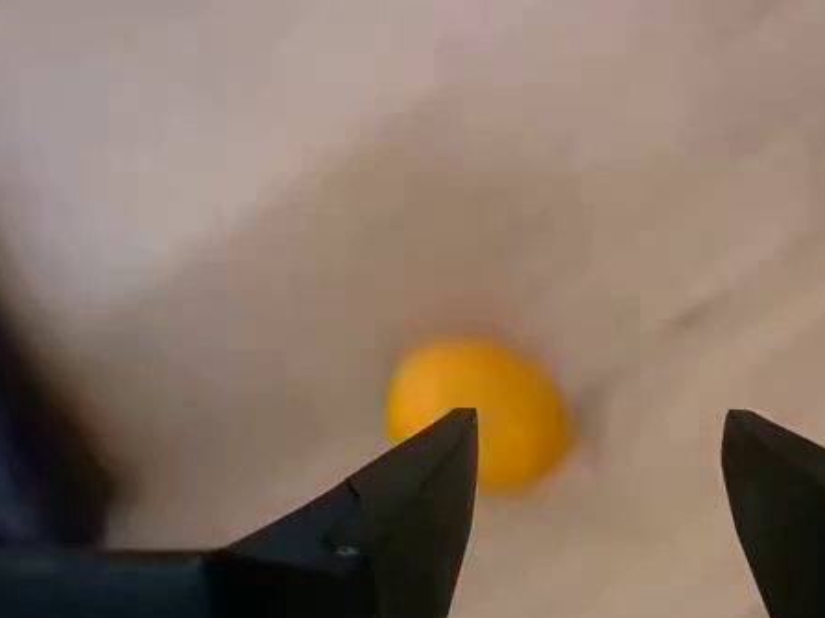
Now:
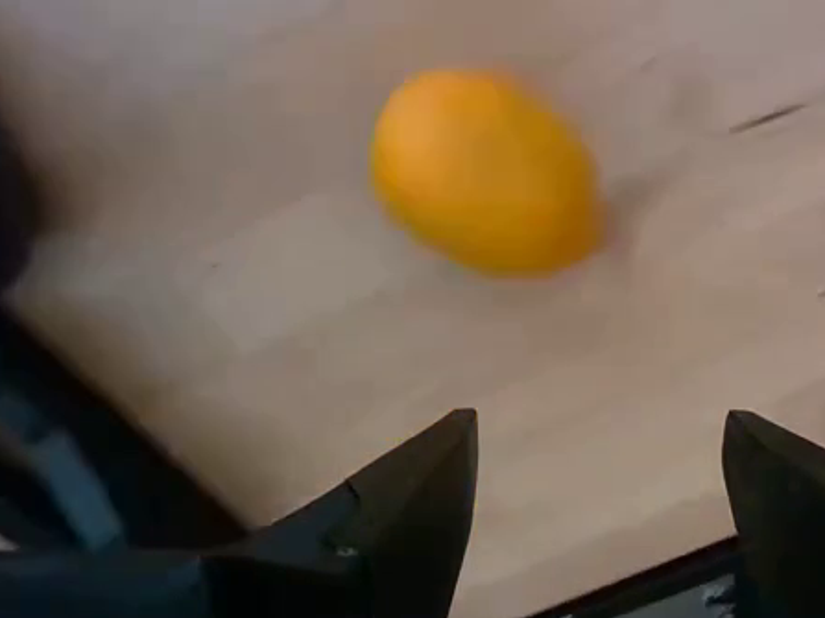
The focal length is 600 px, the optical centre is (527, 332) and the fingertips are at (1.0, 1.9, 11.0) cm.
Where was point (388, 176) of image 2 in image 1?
[397, 426]
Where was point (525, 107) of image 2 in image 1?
[498, 359]
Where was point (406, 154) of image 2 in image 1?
[411, 408]
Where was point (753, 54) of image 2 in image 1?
[665, 272]
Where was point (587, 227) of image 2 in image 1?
[563, 439]
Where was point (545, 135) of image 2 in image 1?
[517, 377]
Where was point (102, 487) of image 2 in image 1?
out of view
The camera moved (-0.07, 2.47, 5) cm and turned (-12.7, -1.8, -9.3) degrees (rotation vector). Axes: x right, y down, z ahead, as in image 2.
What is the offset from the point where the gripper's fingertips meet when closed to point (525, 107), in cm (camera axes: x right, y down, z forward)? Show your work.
Match in image 1: (498, 359)
Lens distortion: small
Corrected for the turn = (498, 359) rotated by (12.7, 1.8, 9.3) degrees = (523, 222)
Parallax in y = 222 - 107 = 115 px
Pixels from centre = 222 - 332 = -110 px
Depth = (focal length * move down - pixels from centre * move ahead) / parallax = (600 * 2.47 - (-110) * 5) / 115 = (1482 - (-550)) / 115 = 2032 / 115 = 17.7 cm
Right of the camera = (x - centre x) * depth / focal length = (525 - 527) * 17.7 / 600 = -0.1 cm
Down from the camera = (y - centre y) * depth / focal length = (107 - 332) * 17.7 / 600 = -6.6 cm
Offset = (right, down, depth) - fingertips = (-0.1, -6.6, 17.7) - (1.0, 1.9, 11.0) = (-1.1, -8.5, 6.7) cm
Between the fingers? no
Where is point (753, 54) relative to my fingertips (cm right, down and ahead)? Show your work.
Match in image 1: (665, 272)
Lens distortion: small
Corrected for the turn = (665, 272) rotated by (12.7, 1.8, 9.3) degrees = (711, 158)
Parallax in y = 158 - 54 = 104 px
Pixels from centre = 158 - 332 = -174 px
Depth = (focal length * move down - pixels from centre * move ahead) / parallax = (600 * 2.47 - (-174) * 5) / 104 = (1482 - (-870)) / 104 = 2352 / 104 = 22.6 cm
Right of the camera: about 8.6 cm
Down from the camera: about -10.6 cm
Offset = (right, down, depth) - fingertips = (8.6, -10.6, 22.6) - (1.0, 1.9, 11.0) = (7.6, -12.5, 11.6) cm
Between the fingers? no
